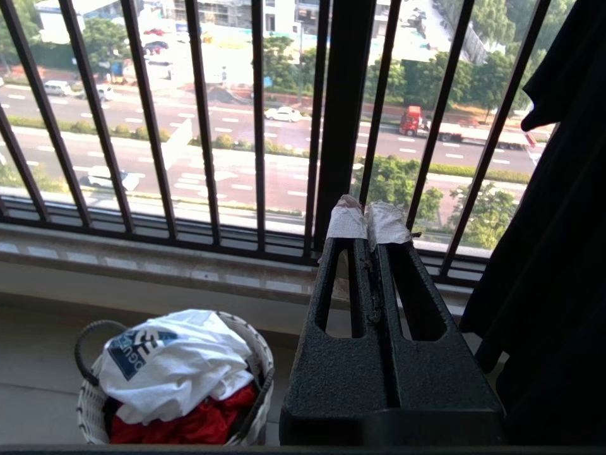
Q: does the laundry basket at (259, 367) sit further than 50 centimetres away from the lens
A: Yes
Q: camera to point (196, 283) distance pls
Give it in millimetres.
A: It's 1168 millimetres away.
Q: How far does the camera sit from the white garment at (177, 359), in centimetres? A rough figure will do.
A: It's 79 centimetres away.
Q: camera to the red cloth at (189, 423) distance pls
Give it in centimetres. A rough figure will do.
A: Close to 77 centimetres.
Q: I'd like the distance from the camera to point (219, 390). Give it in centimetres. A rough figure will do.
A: Roughly 80 centimetres.
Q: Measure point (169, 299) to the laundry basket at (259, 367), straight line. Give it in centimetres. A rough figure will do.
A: 46 centimetres
